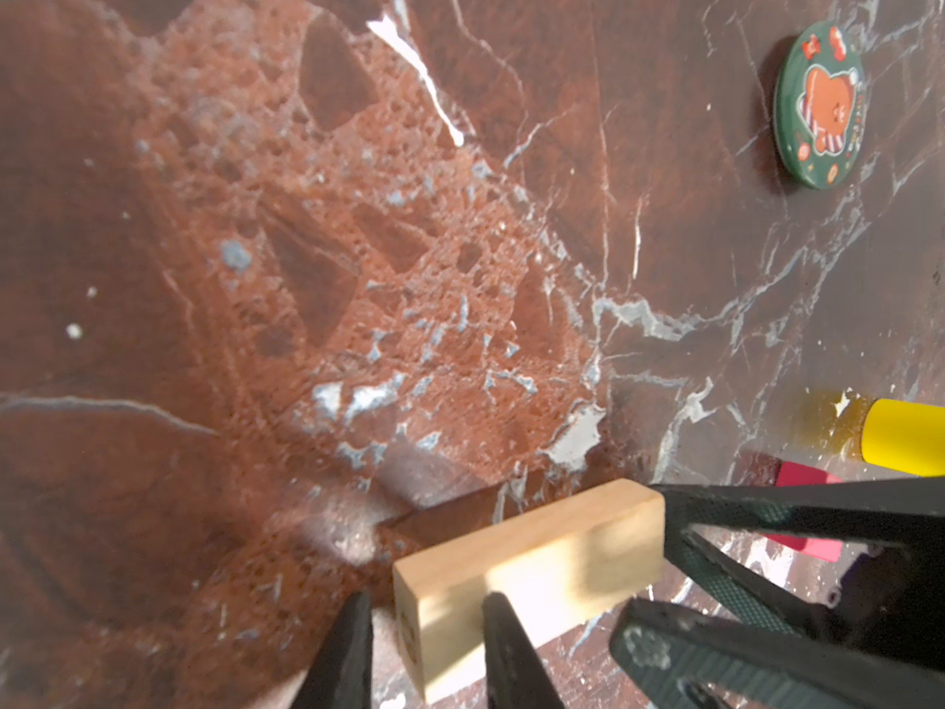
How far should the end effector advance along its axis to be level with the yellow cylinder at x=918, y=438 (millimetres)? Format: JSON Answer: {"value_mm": 93}
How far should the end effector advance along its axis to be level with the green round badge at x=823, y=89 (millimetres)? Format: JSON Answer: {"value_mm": 103}
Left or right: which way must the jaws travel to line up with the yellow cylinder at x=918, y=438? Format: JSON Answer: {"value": "right"}
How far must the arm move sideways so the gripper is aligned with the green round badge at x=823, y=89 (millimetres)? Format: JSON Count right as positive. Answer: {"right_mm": 129}
